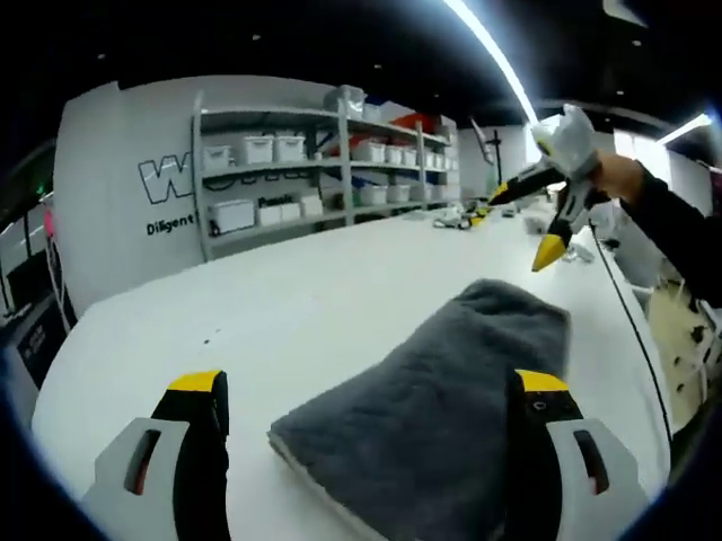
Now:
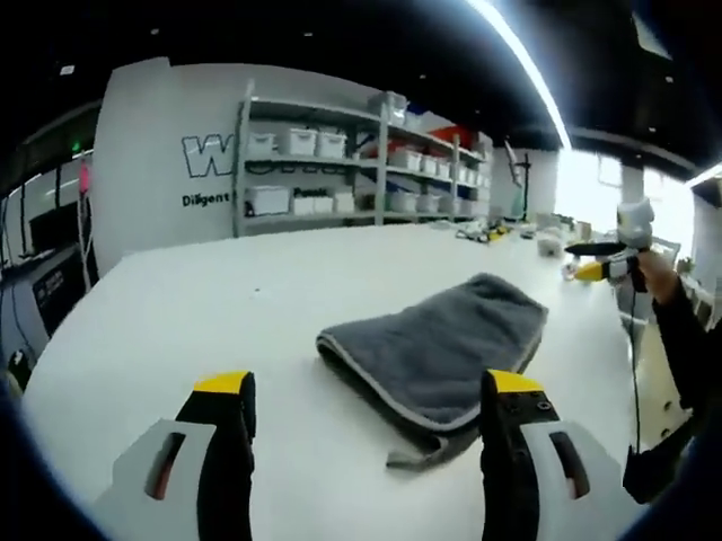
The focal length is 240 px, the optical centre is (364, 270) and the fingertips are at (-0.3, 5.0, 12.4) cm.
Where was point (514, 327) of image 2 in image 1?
[541, 353]
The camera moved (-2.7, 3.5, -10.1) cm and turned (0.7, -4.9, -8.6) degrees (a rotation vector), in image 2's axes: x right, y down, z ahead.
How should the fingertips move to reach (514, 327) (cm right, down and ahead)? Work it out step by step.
In image 1: (541, 353)
Lens distortion: too large to triangulate
Depth ≈ 26.3 cm
Right of the camera ≈ 19.6 cm
Down from the camera ≈ 7.5 cm
From the fingertips = (right, down, depth) − fingertips = (19.6, 7.5, 26.3) − (-0.3, 5.0, 12.4) = (19.9, 2.5, 13.9) cm
Between the fingers? no
